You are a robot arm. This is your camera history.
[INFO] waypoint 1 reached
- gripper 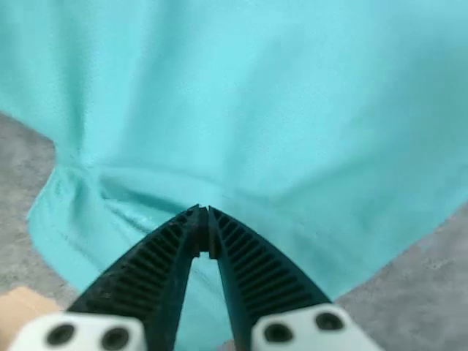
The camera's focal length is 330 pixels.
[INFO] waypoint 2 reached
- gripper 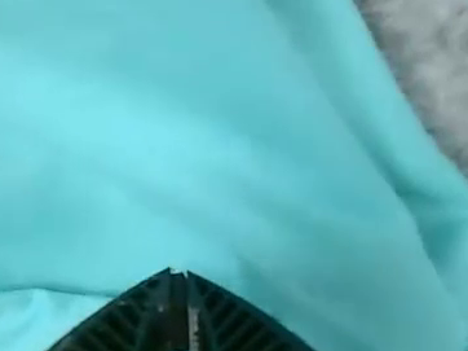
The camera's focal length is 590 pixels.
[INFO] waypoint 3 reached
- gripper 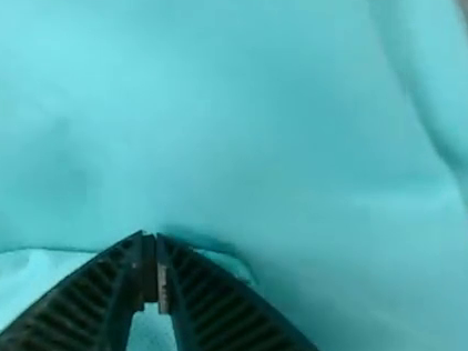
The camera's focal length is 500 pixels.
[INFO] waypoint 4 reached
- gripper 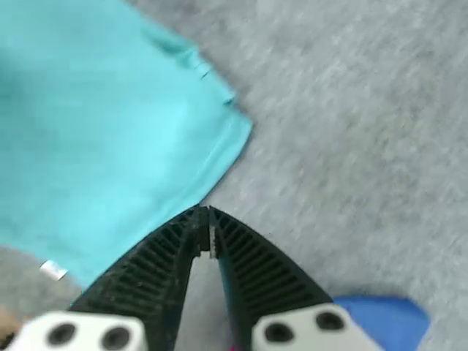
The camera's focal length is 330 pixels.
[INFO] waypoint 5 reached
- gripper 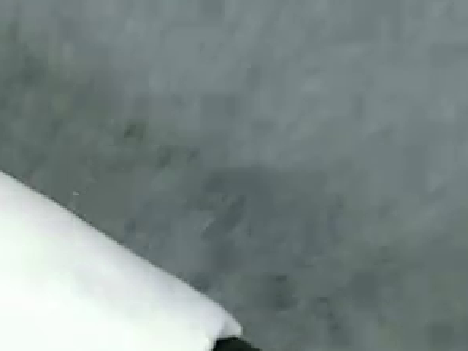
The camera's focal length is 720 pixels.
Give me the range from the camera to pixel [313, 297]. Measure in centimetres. About 22.8 centimeters.
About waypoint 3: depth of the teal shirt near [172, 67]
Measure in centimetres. It's roughly 10.9 centimeters from the lens.
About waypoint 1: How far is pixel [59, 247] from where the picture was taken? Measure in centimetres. About 15.0 centimeters from the camera.
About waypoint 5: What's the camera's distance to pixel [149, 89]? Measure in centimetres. The depth is 22.3 centimeters.
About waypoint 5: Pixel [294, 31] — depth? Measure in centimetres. Roughly 22.9 centimeters.
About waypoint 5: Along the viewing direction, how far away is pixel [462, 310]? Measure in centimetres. Its depth is about 23.6 centimeters.
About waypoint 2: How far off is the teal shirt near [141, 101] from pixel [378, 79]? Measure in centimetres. My estimate is 5.1 centimeters.
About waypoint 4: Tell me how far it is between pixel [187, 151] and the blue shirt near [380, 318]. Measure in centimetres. My estimate is 19.0 centimeters.
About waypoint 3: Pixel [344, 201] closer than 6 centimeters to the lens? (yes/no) No
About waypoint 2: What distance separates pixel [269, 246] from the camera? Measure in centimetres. Roughly 14.1 centimeters.
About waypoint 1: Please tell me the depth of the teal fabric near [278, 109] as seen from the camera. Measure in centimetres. Roughly 14.2 centimeters from the viewpoint.
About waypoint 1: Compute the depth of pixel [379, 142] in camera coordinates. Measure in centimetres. I'd say 14.8 centimeters.
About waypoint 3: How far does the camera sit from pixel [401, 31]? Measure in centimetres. Looks like 9.6 centimeters.
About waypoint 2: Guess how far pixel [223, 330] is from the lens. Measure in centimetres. That's 10.8 centimeters.
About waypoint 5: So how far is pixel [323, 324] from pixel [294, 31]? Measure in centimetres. About 9.3 centimeters.
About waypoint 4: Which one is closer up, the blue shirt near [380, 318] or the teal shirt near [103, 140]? The teal shirt, it seems.
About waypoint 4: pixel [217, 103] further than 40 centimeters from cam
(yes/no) No
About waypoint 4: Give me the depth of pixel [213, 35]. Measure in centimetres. Close to 19.4 centimeters.
